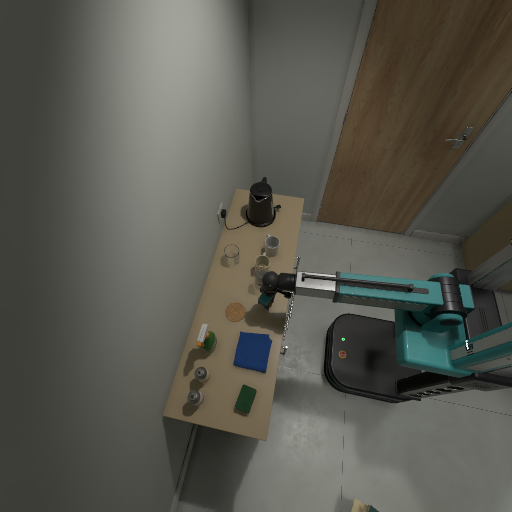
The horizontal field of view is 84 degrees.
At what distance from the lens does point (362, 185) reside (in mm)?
2205

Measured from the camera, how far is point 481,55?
1377 millimetres

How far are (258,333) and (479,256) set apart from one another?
2017mm

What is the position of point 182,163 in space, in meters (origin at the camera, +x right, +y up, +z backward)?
(-0.249, 0.313, -0.957)

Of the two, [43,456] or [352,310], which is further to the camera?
[352,310]

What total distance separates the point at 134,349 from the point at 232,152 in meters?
1.156

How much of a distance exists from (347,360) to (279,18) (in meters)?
1.933

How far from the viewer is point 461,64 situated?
4.670 ft

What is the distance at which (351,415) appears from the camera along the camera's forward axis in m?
1.858

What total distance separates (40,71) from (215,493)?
2.082 metres

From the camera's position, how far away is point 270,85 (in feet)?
5.574

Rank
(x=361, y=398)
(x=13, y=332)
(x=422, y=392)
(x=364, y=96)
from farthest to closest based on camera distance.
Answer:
(x=361, y=398) → (x=364, y=96) → (x=422, y=392) → (x=13, y=332)

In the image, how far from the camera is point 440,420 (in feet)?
6.030

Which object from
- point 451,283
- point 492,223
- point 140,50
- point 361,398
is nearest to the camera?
point 140,50

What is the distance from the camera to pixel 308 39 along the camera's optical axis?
146.3 centimetres

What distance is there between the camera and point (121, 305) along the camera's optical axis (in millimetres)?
735

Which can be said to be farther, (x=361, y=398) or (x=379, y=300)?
(x=361, y=398)

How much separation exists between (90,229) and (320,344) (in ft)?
6.110

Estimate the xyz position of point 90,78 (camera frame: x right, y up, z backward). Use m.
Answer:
(-0.299, 0.320, -0.510)

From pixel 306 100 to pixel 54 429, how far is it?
6.186 ft

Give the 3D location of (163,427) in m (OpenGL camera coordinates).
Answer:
(-0.399, -0.740, -1.220)

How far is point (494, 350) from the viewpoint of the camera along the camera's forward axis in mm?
854

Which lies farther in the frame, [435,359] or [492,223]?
[492,223]
